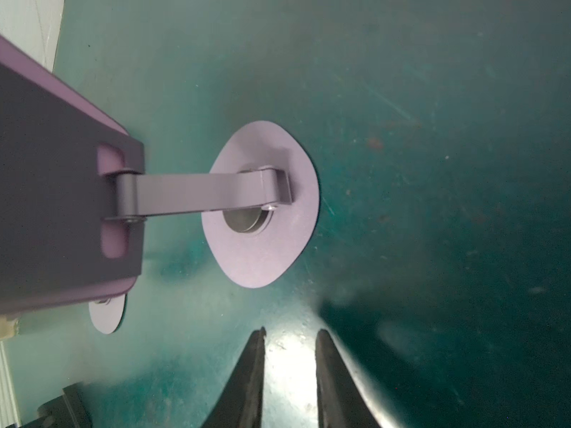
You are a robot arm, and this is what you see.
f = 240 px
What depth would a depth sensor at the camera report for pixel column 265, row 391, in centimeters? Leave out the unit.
12.5
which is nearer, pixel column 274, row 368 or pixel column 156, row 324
pixel column 274, row 368
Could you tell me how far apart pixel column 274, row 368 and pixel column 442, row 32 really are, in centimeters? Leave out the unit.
15.8
